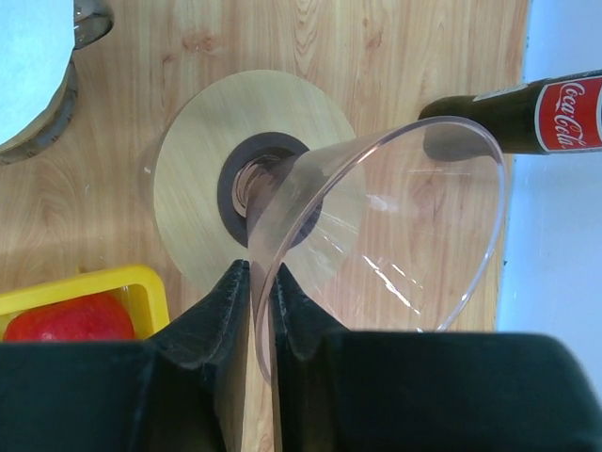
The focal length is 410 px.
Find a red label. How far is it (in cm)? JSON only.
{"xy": [569, 129], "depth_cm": 30.7}
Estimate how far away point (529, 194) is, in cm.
52.7
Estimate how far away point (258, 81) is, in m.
0.192
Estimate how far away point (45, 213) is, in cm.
28.6
